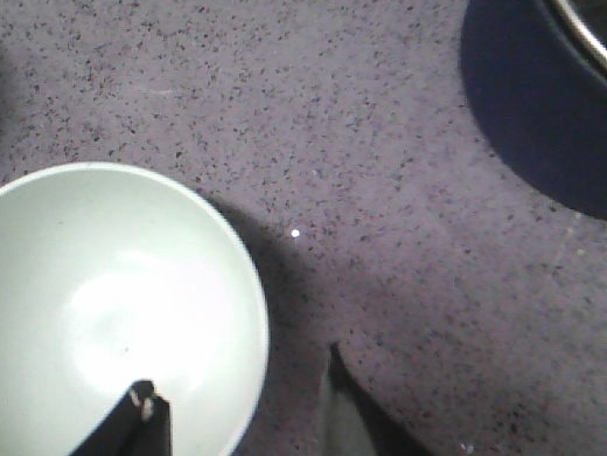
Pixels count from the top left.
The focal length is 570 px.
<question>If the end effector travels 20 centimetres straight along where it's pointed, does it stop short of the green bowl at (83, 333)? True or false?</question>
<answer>false</answer>
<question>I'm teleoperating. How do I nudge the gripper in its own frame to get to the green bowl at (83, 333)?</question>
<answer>The gripper should go 0.067 metres to the left, 0.047 metres down and 0.127 metres forward.</answer>
